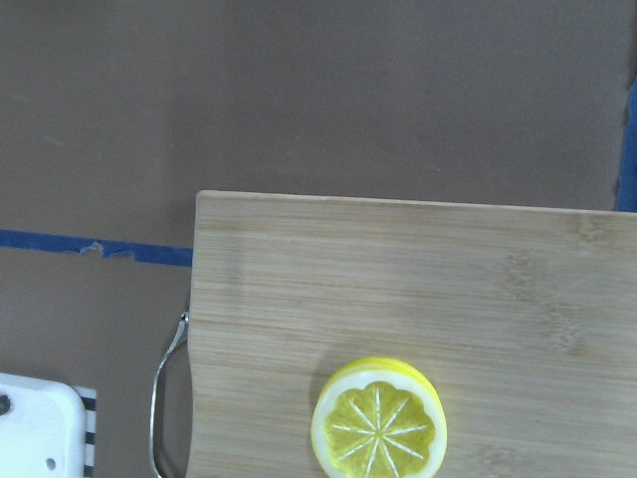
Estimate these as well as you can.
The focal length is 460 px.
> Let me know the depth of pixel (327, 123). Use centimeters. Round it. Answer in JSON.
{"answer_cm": 24}
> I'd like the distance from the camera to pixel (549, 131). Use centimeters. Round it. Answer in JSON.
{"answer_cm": 22}
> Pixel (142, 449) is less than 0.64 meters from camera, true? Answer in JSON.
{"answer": true}
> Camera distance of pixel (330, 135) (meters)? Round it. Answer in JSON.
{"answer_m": 0.24}
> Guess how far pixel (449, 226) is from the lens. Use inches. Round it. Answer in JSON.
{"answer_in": 8}
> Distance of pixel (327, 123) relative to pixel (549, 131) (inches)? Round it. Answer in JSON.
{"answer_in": 4}
